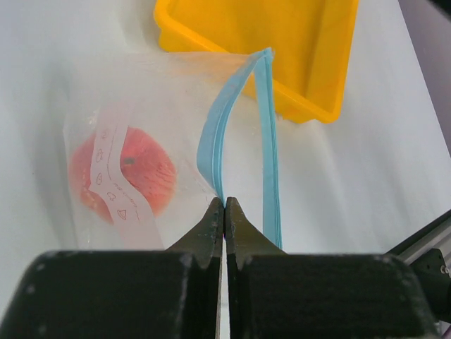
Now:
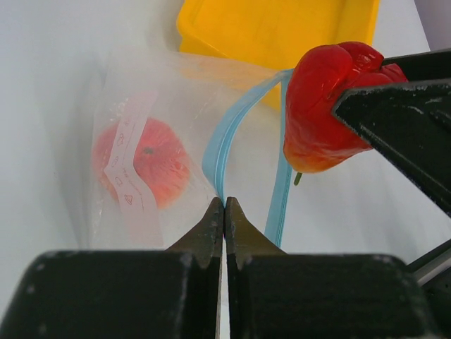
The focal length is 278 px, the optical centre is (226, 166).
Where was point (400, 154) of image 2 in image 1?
moved
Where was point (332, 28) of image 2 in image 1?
[314, 16]
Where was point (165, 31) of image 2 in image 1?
[143, 23]
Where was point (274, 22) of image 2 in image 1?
[255, 11]
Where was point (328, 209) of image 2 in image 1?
[315, 198]
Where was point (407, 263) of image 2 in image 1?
[392, 246]
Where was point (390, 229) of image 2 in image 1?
[374, 215]
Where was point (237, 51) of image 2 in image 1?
[218, 42]
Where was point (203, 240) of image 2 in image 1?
on the gripper
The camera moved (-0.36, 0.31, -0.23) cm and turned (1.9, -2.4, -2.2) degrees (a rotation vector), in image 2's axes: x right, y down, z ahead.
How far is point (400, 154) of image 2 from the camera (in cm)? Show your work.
Match in image 1: it moved, so can't triangulate
Estimated depth ≈ 10.4 cm
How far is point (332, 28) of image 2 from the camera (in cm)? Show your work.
Match in image 1: (314, 16)
Lens distortion: small
With the camera's turn undone = (314, 16) rotated by (-1.9, 2.4, 2.2) degrees = (331, 29)
Disparity in x = 331 - 332 = -1 px, too small to triangulate
Estimated depth ≈ 45.8 cm
